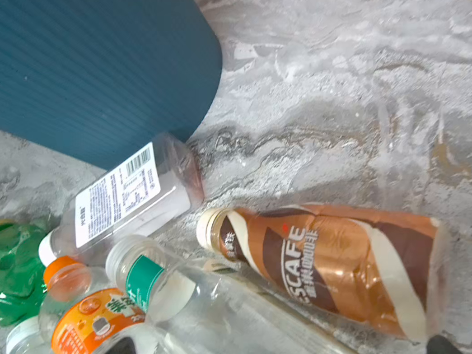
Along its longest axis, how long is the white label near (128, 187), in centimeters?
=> Approx. 8.9 cm.
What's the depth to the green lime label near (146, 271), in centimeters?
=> Approx. 21.0 cm.
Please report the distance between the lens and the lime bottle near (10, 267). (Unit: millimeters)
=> Approx. 292 mm.
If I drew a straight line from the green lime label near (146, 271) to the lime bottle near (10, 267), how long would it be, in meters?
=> Approx. 0.187 m.
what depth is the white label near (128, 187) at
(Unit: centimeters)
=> Approx. 25.9 cm.
